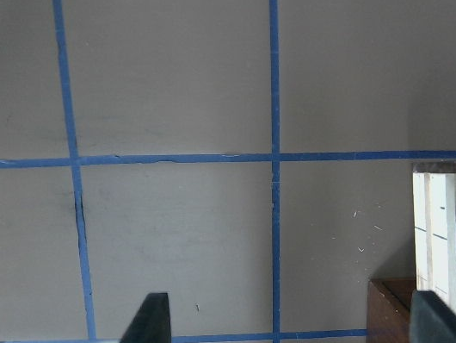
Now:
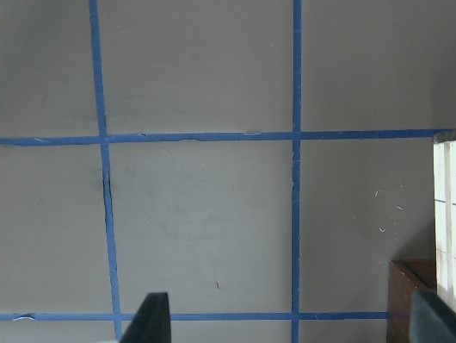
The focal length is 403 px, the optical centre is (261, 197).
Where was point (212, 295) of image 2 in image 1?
[191, 318]
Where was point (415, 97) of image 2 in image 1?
[392, 119]
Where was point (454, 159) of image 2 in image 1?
[434, 191]
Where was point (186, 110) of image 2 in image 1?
[162, 131]
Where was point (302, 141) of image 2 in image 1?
[281, 163]
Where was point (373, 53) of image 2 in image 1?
[352, 75]
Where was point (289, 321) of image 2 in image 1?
[270, 341]
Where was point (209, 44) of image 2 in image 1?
[186, 64]
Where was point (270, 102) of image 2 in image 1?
[249, 124]
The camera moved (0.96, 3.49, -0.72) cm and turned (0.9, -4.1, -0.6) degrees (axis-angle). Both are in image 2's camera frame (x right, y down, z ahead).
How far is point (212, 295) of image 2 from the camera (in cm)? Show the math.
In image 1: (191, 318)
Lens distortion: small
Corrected for the turn = (191, 318) rotated by (-0.9, 4.1, 0.6) degrees = (219, 323)
Disparity in y = 323 - 295 = 28 px
Pixels from centre = 323 - 197 = 126 px
Depth = (focal length × move down - pixels from centre × move ahead) / disparity = (403 × 3.49 - 126 × (-0.72)) / 28 = (1406.47 - (-90.72)) / 28 = 1497.19 / 28 = 53.5 cm
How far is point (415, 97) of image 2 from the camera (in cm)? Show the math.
In image 1: (392, 119)
Lens distortion: small
Corrected for the turn = (392, 119) rotated by (-0.9, 4.1, 0.6) degrees = (425, 125)
Disparity in y = 125 - 97 = 28 px
Pixels from centre = 125 - 197 = -72 px
Depth = (focal length × move down - pixels from centre × move ahead) / disparity = (403 × 3.49 - (-72) × (-0.72)) / 28 = (1406.47 - 51.84) / 28 = 1354.63 / 28 = 48.4 cm
